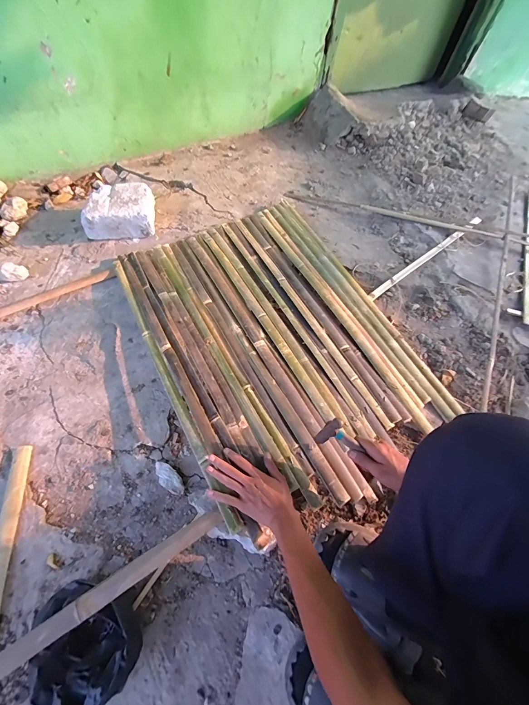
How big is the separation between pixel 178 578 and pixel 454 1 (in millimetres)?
2695

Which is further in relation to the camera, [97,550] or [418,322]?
[418,322]

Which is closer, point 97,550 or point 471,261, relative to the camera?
point 97,550

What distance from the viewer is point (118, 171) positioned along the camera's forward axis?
1323 mm

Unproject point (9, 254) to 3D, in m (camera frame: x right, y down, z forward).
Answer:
(-0.904, -0.349, 1.068)

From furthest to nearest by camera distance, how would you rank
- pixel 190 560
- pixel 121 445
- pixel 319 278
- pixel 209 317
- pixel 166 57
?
pixel 166 57, pixel 319 278, pixel 209 317, pixel 121 445, pixel 190 560

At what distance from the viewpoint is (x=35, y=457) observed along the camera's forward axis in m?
0.727

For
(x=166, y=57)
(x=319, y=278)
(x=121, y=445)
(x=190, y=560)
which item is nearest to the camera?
(x=190, y=560)

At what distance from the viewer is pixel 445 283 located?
110.5 centimetres

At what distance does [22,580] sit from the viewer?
0.618 meters

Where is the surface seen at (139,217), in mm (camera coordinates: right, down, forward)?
(-433, -466, 1043)

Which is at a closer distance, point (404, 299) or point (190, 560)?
point (190, 560)

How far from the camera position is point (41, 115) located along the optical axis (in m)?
1.102

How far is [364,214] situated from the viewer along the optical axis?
1252 millimetres

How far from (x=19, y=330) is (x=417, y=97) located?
2259mm

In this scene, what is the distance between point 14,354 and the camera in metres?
0.876

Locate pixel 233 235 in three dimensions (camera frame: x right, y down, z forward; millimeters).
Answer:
(-115, -436, 1117)

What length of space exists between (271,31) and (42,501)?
1.819 m

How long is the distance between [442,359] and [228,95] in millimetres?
1430

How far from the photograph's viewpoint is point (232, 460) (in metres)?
0.659

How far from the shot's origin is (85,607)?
508 mm

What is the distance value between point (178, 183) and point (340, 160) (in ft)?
2.484

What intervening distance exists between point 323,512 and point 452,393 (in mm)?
517
